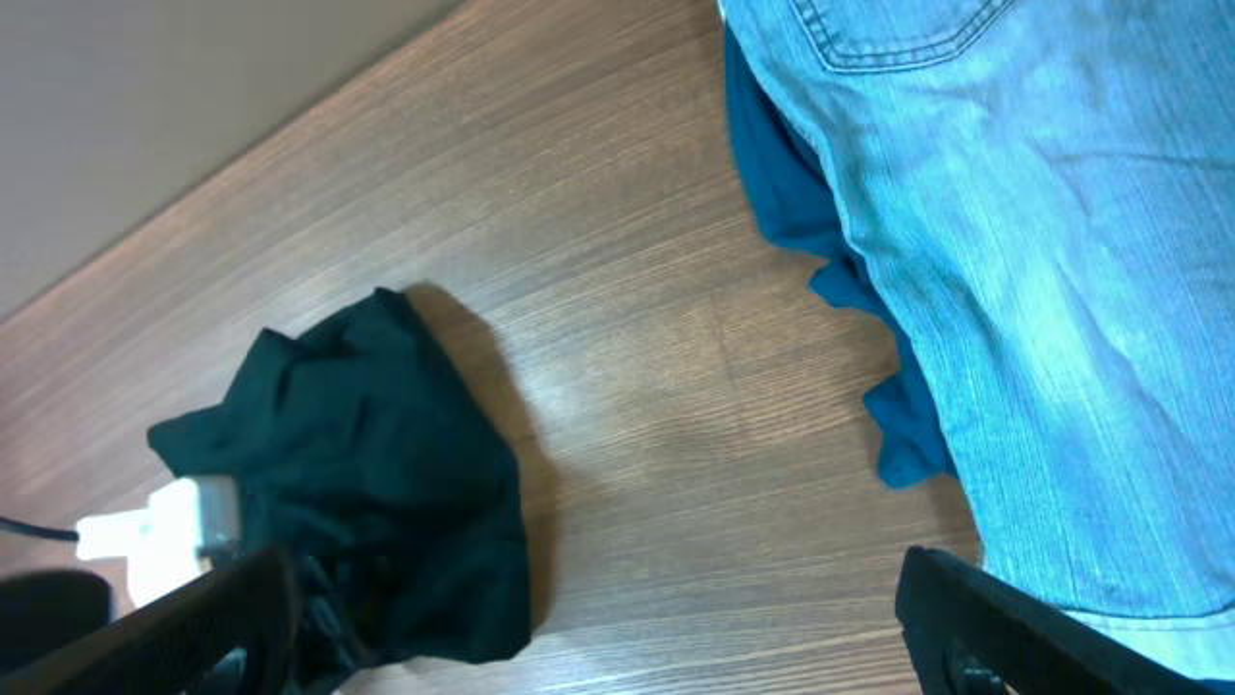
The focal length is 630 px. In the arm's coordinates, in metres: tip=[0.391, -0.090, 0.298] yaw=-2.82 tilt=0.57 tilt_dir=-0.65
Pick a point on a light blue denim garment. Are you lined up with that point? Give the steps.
Light blue denim garment: at (1014, 124)
Spot straight below the gripper: (783, 421)
Offset right in the image ≈ 0.112 m
Offset up in the image ≈ 0.148 m
Image right, in the arm's axes = (cos(yaw), sin(yaw)) = (cos(-2.82), sin(-2.82)) = (-0.949, -0.316)
Image up, in the arm's axes = (-sin(yaw), cos(yaw)) = (0.316, -0.949)
Move = offset right · image right + offset up · image up = 0.112 · (-0.949, -0.316) + 0.148 · (0.316, -0.949) = (-0.060, -0.176) m
Target = tip + move = (0.391, -0.090) + (-0.060, -0.176) = (0.331, -0.266) m
Distance to move = √((-0.060)² + (-0.176)²) = 0.186 m
Lined up (within 0.02 m)? 0.186 ≥ 0.02, so no
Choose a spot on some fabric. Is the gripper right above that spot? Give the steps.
Fabric: at (357, 444)
Spot straight below the gripper: (783, 421)
Offset right in the image ≈ -0.289 m
Offset up in the image ≈ -0.024 m
Image right, in the arm's axes = (cos(yaw), sin(yaw)) = (cos(-2.82), sin(-2.82)) = (-0.949, -0.316)
Image up, in the arm's axes = (-sin(yaw), cos(yaw)) = (0.316, -0.949)
Move = offset right · image right + offset up · image up = -0.289 · (-0.949, -0.316) + (-0.024) · (0.316, -0.949) = (0.267, 0.114) m
Target = tip + move = (0.391, -0.090) + (0.267, 0.114) = (0.658, 0.024) m
Distance to move = √(0.267² + 0.114²) = 0.290 m
Lined up (within 0.02 m)? 0.290 ≥ 0.02, so no
